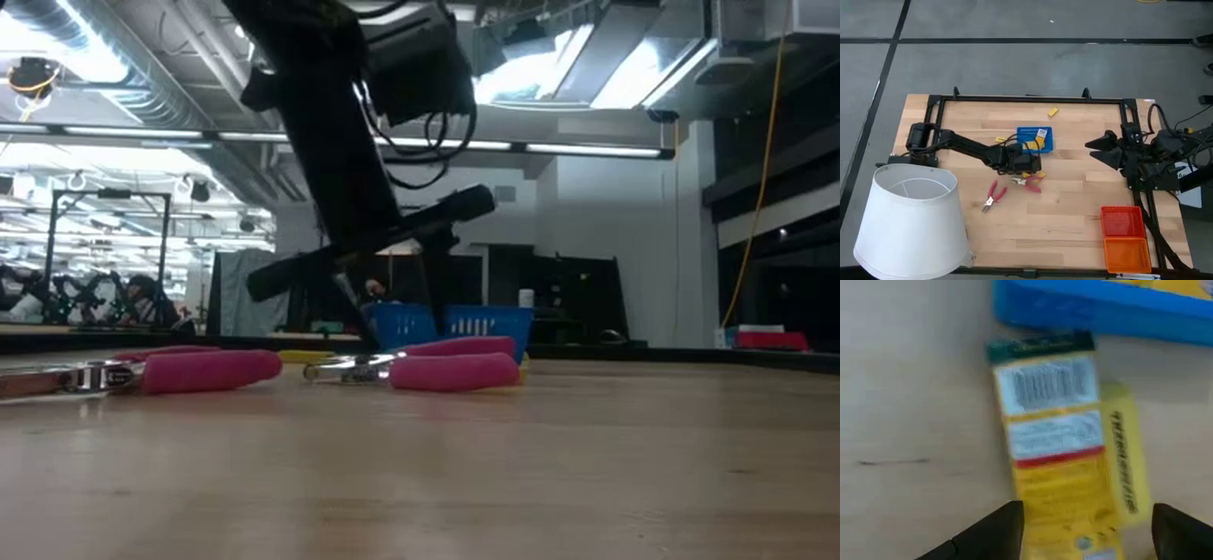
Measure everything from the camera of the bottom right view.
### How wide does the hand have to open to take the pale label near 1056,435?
1.3 cm.

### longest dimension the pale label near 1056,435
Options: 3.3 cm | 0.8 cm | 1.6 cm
3.3 cm

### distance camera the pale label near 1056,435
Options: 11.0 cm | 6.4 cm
11.0 cm

